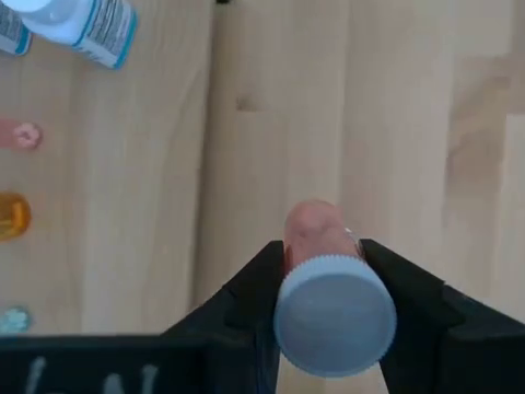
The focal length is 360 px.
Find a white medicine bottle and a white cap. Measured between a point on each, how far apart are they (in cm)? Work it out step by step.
White medicine bottle: at (90, 25), depth ≈ 22.5 cm
White cap: at (336, 319), depth ≈ 7.4 cm
Offset across the image ≈ 19.2 cm
Depth offset = 22.5 - 7.4 = 15.1 cm
Total distance = √(offset across the image² + depth offset²) = √(19.2² + 15.1²) = 24.4 cm
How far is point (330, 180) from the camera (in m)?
0.320
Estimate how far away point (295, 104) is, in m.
0.318
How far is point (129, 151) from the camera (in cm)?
28.3
